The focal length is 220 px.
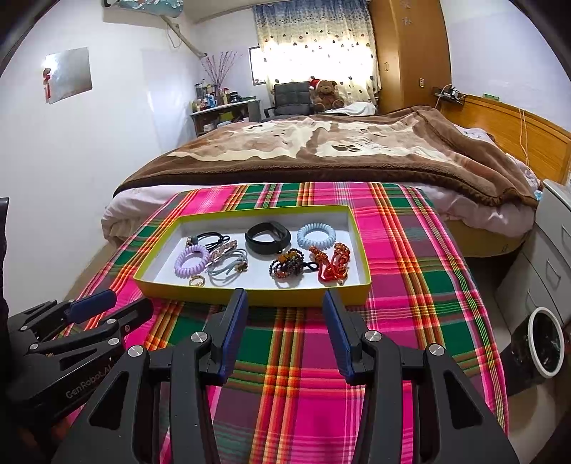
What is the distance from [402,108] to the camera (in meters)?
1.451

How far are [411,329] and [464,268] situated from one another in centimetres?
13.1

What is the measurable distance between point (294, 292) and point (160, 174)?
709 millimetres

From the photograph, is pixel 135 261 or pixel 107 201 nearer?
pixel 135 261

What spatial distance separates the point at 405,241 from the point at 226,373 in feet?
0.939

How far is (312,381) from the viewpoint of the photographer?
156 mm

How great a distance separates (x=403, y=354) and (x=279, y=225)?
0.252 metres

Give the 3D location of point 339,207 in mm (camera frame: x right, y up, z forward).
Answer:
(80, 47, 308)

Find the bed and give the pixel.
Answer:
[321, 142]

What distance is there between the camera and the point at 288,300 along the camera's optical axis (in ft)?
0.690

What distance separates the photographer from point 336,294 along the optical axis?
0.354ft

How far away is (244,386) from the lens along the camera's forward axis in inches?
6.16

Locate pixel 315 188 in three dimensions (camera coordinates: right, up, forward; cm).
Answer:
(6.2, 10.2, 42.6)

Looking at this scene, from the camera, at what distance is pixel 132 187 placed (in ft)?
2.220

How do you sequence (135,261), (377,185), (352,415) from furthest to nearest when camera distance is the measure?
(377,185), (135,261), (352,415)

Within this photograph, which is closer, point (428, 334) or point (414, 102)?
point (428, 334)

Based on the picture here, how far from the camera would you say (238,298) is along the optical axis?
10.5cm

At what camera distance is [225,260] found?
286 mm
